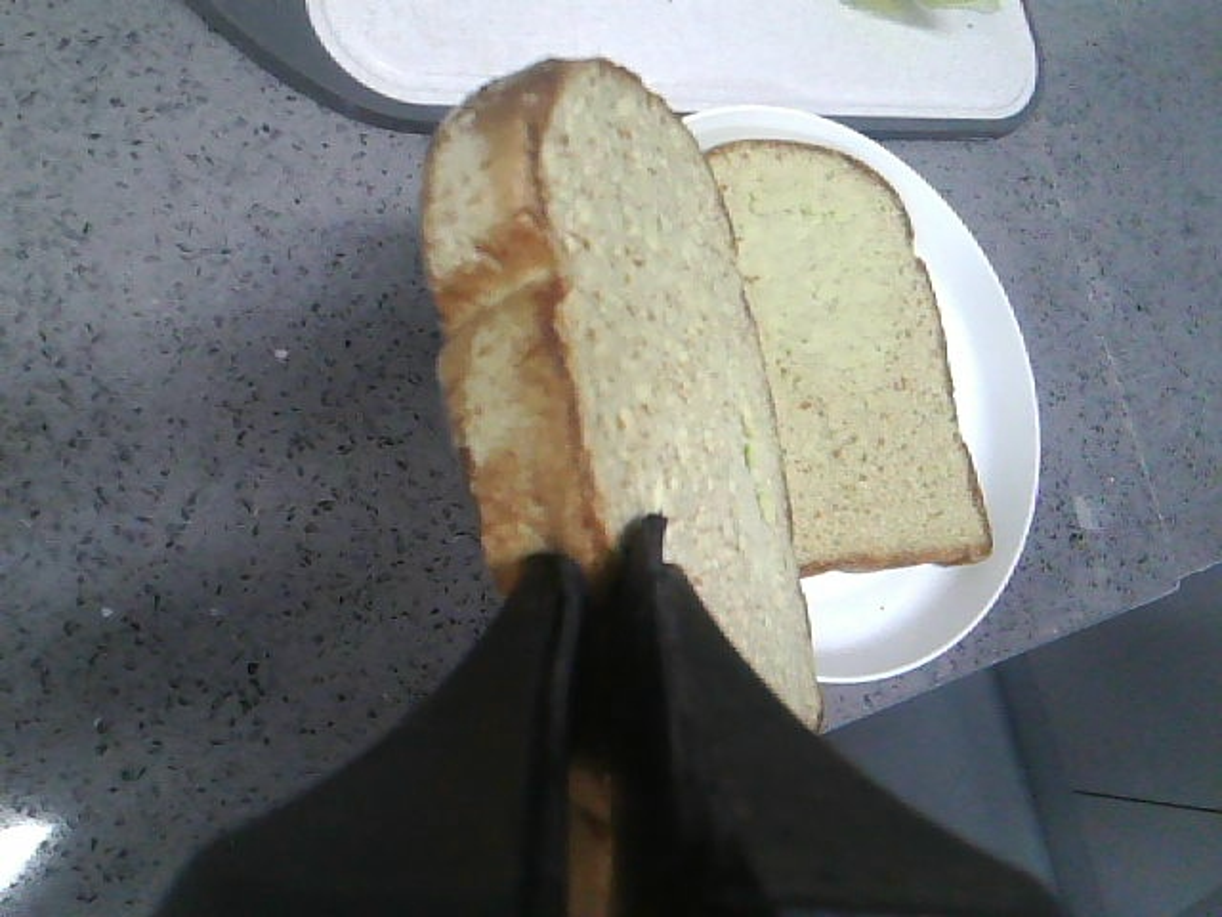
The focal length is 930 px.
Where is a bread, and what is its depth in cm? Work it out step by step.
Location: (884, 491)
Opposite edges: (805, 147), (898, 564)
Span in pixels = sqrt((898 - 805)^2 + (564 - 147)^2) = 427 px
Physical span ≈ 13.7 cm
Distance = focal length * physical span / span in pixels = 930 * 13.7 / 427 = 29.8 cm
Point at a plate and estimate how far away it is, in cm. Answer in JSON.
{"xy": [881, 625], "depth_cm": 29.3}
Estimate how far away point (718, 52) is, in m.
0.32
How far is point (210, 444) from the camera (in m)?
0.23
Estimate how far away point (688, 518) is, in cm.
13.9
